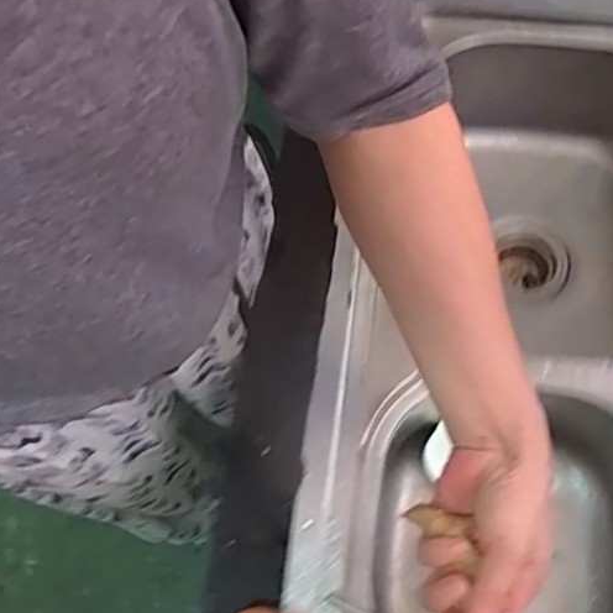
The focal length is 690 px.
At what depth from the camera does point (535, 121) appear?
3.088ft

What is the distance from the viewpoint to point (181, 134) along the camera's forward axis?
0.31 meters

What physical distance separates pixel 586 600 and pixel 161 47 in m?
0.64

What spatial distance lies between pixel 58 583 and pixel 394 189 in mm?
1196

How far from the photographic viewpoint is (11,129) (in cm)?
24.7

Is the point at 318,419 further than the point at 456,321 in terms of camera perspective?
Yes

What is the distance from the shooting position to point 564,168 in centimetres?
90.7

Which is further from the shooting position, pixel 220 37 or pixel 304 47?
pixel 304 47

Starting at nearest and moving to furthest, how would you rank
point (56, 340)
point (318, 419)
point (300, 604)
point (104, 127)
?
1. point (104, 127)
2. point (56, 340)
3. point (300, 604)
4. point (318, 419)

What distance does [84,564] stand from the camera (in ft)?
4.36

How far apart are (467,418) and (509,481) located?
1.76 inches

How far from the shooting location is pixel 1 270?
306mm

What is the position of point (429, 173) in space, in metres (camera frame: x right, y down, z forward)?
(0.068, -0.072, 0.384)

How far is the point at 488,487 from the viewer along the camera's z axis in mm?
402

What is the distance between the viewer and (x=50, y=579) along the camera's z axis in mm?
1288

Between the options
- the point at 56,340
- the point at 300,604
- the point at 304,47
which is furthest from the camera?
the point at 300,604

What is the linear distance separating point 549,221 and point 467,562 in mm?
590

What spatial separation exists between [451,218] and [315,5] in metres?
0.14

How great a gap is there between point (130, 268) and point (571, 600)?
0.55 m

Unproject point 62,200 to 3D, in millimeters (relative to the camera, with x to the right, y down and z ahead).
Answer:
(-97, -41, 288)

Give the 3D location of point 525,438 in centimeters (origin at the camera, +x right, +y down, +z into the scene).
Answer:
(13.0, 7.8, 39.7)

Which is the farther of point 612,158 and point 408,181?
point 612,158

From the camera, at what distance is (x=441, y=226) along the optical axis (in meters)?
0.39
